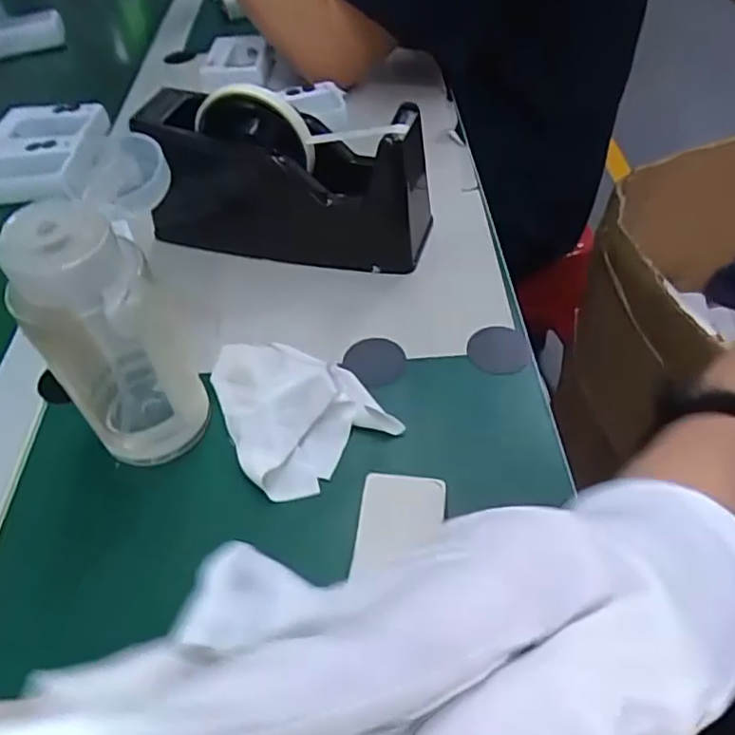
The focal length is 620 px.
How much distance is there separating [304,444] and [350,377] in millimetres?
51

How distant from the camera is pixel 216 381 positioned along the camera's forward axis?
0.375 meters

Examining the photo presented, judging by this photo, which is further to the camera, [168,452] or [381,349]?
[381,349]

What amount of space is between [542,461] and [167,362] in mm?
207

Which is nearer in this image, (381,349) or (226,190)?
(381,349)

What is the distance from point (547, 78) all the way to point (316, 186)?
32.4 cm

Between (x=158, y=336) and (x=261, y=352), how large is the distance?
6.6 cm

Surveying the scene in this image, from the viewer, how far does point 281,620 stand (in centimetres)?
10.8

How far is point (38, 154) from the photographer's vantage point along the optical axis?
0.566 m

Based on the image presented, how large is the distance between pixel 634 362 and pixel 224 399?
0.634 meters

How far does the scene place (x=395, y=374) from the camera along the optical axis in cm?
37.2

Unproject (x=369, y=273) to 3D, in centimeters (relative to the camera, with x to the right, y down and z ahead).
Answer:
(0.2, -6.6, 43.4)

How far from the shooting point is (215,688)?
92 mm

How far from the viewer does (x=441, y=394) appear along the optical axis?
36.1cm

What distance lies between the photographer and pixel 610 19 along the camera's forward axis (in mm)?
711

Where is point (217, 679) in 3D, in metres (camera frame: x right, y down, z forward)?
(-0.023, 0.047, 0.094)

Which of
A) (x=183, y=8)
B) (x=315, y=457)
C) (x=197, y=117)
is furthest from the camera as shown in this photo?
(x=183, y=8)

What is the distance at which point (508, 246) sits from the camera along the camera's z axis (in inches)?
28.40

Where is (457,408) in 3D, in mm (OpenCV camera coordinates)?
(52, 24, 355)

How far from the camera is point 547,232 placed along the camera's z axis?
28.23 inches

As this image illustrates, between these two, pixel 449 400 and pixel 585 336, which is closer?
pixel 449 400

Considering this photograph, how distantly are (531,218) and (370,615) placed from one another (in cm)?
63.7

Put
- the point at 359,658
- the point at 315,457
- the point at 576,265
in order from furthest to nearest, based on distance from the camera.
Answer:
the point at 576,265 → the point at 315,457 → the point at 359,658
